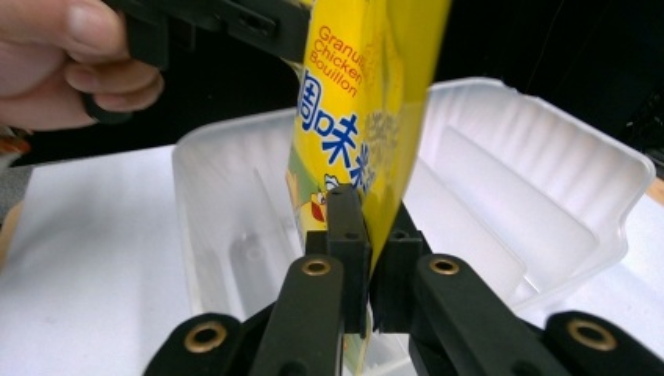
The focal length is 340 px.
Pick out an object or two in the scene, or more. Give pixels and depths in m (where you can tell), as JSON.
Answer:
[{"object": "pouch", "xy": [360, 94]}, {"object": "tray", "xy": [550, 195], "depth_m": 0.230}]

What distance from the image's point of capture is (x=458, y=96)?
0.25m

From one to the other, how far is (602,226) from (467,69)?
1187 mm

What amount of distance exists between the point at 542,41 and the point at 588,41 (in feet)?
0.47

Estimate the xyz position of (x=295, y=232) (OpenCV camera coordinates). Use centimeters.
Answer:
(-2.7, 3.3, 25.3)

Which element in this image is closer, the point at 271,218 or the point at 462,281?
the point at 462,281

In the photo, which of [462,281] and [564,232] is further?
[564,232]

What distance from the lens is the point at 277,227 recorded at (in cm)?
25.5

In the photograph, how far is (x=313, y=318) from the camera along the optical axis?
54 millimetres

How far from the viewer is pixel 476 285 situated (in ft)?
0.21

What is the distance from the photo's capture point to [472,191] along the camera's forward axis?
261 mm

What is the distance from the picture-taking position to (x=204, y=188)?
204 millimetres

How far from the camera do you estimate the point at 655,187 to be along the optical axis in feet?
1.05

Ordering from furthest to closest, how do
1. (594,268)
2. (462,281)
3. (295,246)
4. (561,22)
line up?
1. (561,22)
2. (295,246)
3. (594,268)
4. (462,281)

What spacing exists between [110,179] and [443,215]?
0.885 ft

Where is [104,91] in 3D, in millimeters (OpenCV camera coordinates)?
(-117, -49, 173)

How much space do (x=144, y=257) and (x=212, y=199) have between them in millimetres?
71

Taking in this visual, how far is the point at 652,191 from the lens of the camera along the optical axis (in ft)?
1.02
